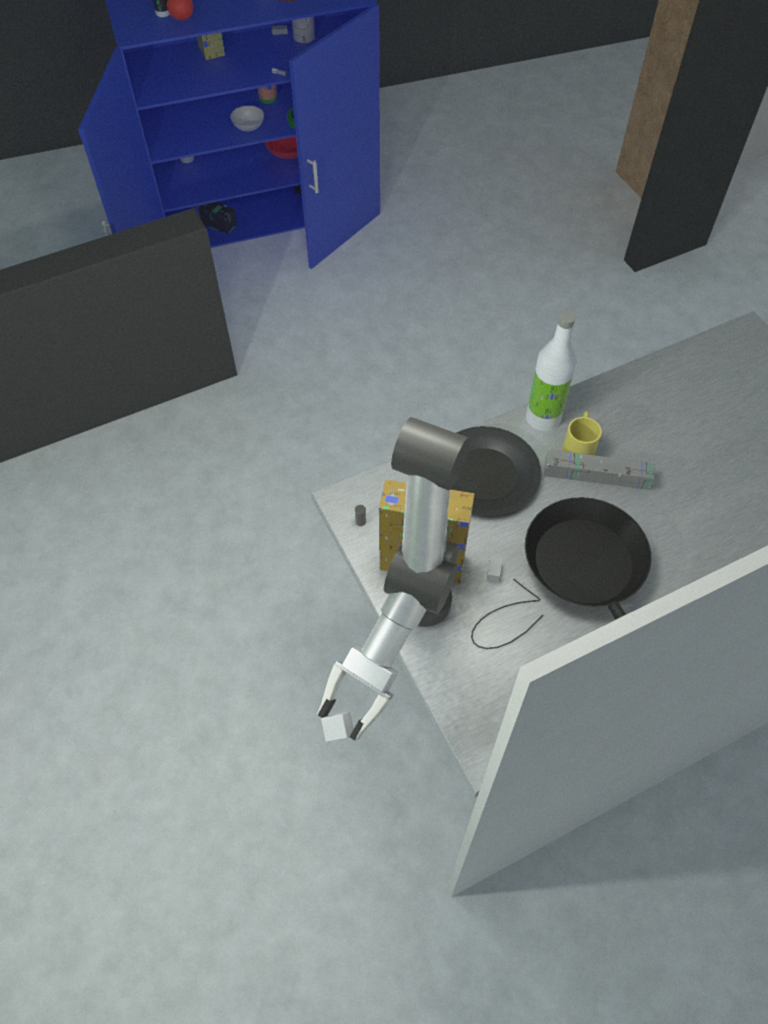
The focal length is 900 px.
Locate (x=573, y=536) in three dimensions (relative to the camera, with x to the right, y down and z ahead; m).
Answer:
(0.374, 0.048, 1.766)

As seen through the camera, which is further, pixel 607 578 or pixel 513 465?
pixel 513 465

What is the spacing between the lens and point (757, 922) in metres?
2.139

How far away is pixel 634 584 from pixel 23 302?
1.774 metres

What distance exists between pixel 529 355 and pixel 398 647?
1978 mm

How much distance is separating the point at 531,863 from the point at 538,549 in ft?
3.018

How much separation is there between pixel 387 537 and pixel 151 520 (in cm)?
133.2

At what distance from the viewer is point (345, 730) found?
1.334 metres

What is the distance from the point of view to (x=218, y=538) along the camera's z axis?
2.708 meters

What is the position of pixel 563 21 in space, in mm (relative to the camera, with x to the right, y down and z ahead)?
(788, -2153, 3932)

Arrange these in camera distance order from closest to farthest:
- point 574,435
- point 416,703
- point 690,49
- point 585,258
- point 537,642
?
point 537,642 < point 574,435 < point 416,703 < point 690,49 < point 585,258

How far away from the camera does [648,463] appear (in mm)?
1812

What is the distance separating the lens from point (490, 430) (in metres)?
1.891

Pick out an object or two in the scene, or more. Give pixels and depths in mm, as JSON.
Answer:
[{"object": "block", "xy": [337, 726], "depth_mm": 1337}, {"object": "box", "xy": [599, 469], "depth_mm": 1805}]

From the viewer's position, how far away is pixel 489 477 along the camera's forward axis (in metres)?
1.842

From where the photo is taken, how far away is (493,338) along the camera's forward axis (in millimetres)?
3138

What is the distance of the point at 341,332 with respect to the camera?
3155mm

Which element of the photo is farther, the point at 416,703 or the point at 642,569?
the point at 416,703
